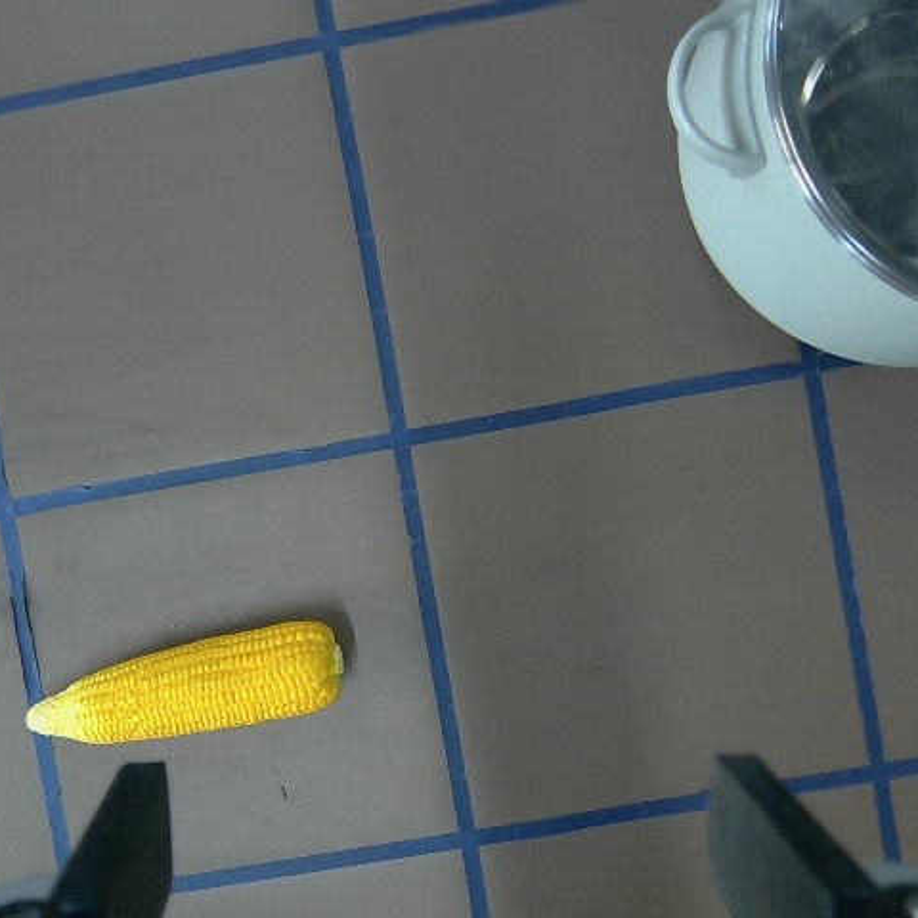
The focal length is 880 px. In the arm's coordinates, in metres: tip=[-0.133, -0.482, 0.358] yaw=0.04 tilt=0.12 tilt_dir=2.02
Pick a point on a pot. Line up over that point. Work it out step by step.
Pot: at (806, 261)
Spot straight below the gripper: (415, 563)
Gap right in the image ≈ 0.179 m
Gap up in the image ≈ 0.148 m
Image right, in the arm's axes = (cos(yaw), sin(yaw)) = (cos(0.04), sin(0.04)) = (0.999, 0.040)
Image up, in the arm's axes = (-sin(yaw), cos(yaw)) = (-0.040, 0.999)
Move = gap right × image right + gap up × image up = 0.179 × (0.999, 0.040) + 0.148 × (-0.040, 0.999) = (0.173, 0.155) m
Goal = tip + move = (-0.133, -0.482) + (0.173, 0.155) = (0.040, -0.327) m
Distance to move = √(0.173² + 0.155²) = 0.232 m
Lined up to begin with (within 0.02 m)? 0.232 ≥ 0.02, so no
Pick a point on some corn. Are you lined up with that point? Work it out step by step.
Corn: at (194, 683)
Spot straight below the gripper: (415, 563)
Gap right in the image ≈ -0.122 m
Gap up in the image ≈ -0.060 m
Image right, in the arm's axes = (cos(yaw), sin(yaw)) = (cos(0.04), sin(0.04)) = (0.999, 0.040)
Image up, in the arm's axes = (-sin(yaw), cos(yaw)) = (-0.040, 0.999)
Move = gap right × image right + gap up × image up = -0.122 × (0.999, 0.040) + (-0.060) × (-0.040, 0.999) = (-0.119, -0.065) m
Goal = tip + move = (-0.133, -0.482) + (-0.119, -0.065) = (-0.252, -0.547) m
Distance to move = √((-0.119)² + (-0.065)²) = 0.136 m
Lined up (within 0.02 m)? 0.136 ≥ 0.02, so no
